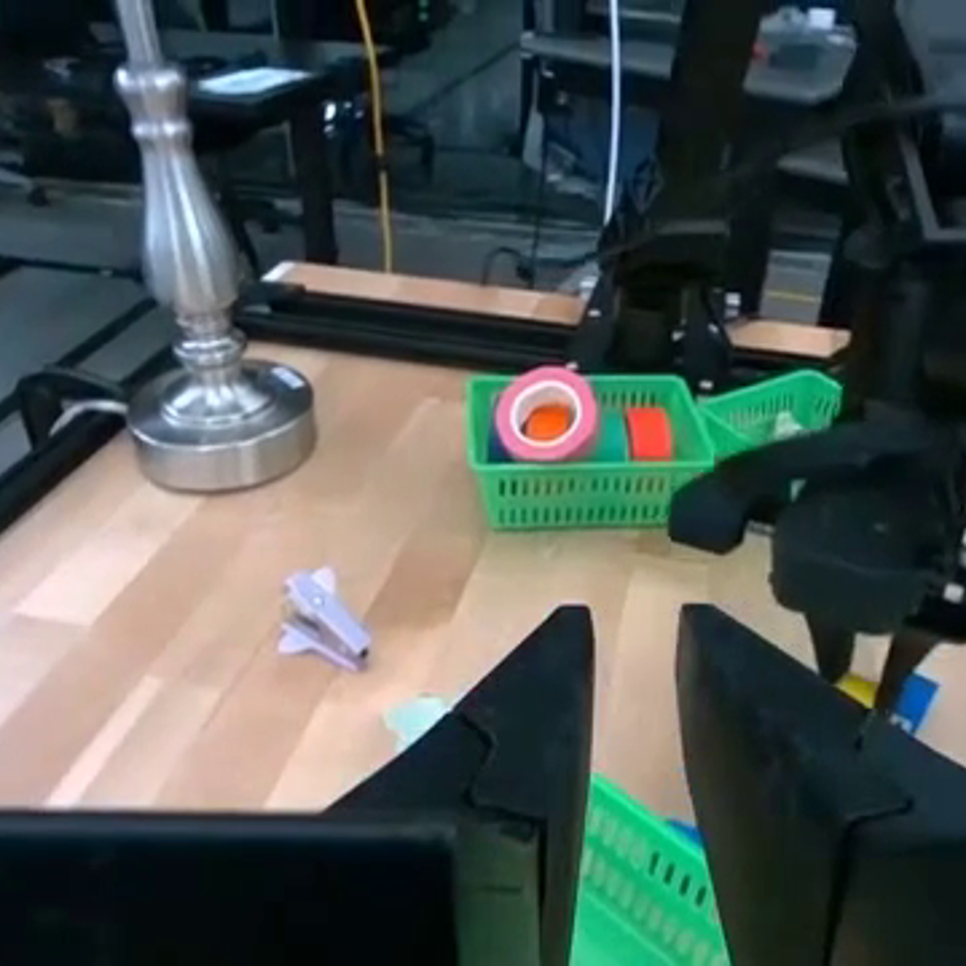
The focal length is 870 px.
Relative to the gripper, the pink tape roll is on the left.
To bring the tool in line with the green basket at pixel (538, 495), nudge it left.
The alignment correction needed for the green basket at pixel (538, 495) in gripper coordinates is 0.019 m to the left and 0.131 m down.
